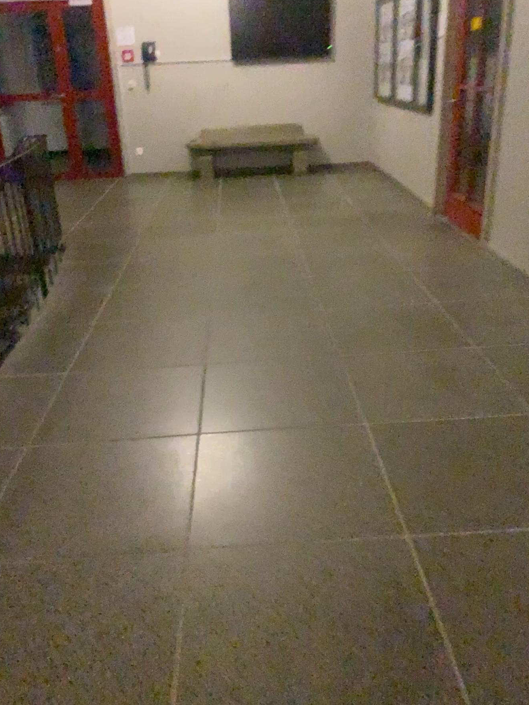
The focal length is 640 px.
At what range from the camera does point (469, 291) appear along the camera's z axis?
3.99 m

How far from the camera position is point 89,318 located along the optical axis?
3852 millimetres

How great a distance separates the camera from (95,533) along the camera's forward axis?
2068 millimetres

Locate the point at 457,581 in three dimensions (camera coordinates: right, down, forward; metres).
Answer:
(0.55, 0.65, 1.81)

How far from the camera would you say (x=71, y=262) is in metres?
4.89

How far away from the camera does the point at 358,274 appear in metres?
4.41

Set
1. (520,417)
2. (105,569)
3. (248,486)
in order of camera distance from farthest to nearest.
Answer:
1. (520,417)
2. (248,486)
3. (105,569)

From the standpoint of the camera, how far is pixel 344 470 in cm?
232

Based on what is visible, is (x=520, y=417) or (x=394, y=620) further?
(x=520, y=417)

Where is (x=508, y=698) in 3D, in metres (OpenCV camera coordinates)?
(0.56, 0.80, 1.48)

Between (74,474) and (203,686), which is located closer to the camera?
(203,686)

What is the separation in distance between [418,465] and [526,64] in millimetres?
2764

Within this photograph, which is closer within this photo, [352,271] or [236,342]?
[236,342]

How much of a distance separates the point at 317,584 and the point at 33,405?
1647mm

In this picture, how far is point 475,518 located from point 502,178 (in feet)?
9.59

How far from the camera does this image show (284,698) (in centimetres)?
151

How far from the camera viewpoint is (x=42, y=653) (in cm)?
166

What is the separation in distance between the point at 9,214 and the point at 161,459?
2029 millimetres

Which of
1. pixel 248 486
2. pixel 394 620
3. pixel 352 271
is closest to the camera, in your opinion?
pixel 394 620

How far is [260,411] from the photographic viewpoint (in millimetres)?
2732

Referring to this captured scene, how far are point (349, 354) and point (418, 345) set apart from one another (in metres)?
0.37

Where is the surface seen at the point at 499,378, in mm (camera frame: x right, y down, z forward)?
(1071, 119, 2901)

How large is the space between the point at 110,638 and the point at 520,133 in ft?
12.2
